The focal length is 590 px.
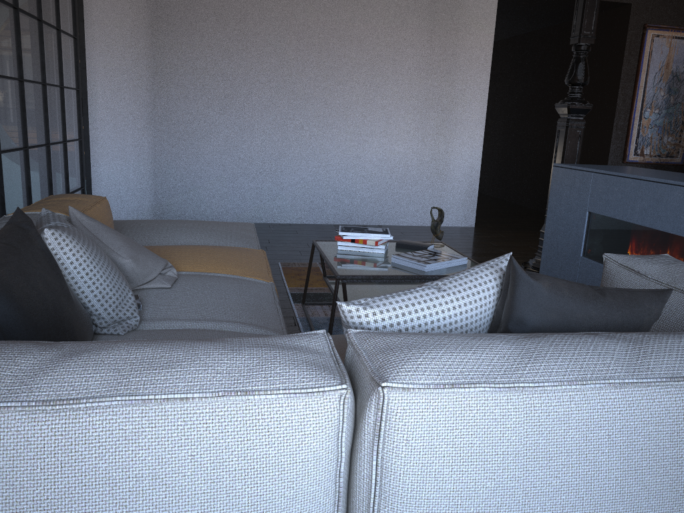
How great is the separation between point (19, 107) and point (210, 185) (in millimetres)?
2648

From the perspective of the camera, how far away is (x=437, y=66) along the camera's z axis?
19.8 feet

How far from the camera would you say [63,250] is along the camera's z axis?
5.45ft

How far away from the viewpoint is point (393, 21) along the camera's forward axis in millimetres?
5844

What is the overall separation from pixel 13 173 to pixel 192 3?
9.82 feet

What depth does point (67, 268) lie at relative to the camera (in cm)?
168

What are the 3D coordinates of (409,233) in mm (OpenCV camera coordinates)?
(670, -268, 5913)

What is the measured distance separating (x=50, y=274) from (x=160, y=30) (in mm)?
4577

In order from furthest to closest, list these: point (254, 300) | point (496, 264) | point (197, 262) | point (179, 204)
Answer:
point (179, 204) > point (197, 262) > point (254, 300) > point (496, 264)

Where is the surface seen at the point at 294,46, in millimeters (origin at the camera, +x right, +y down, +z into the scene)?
(-462, -2069, 5729)

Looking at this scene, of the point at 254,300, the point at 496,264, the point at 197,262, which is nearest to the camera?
the point at 496,264

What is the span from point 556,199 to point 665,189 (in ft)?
3.50

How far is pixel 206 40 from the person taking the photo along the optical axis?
5.57 m

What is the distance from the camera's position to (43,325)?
56.4 inches

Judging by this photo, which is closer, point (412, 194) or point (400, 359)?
point (400, 359)

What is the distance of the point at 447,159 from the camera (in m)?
6.28

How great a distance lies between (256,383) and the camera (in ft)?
3.09

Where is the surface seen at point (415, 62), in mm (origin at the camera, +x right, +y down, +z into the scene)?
(738, -1997, 5976)

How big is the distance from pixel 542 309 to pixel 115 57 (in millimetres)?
5259

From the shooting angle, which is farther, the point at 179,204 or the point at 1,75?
the point at 179,204

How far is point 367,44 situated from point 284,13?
2.80ft

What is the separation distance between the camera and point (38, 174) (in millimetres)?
3620

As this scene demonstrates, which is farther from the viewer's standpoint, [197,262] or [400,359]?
[197,262]
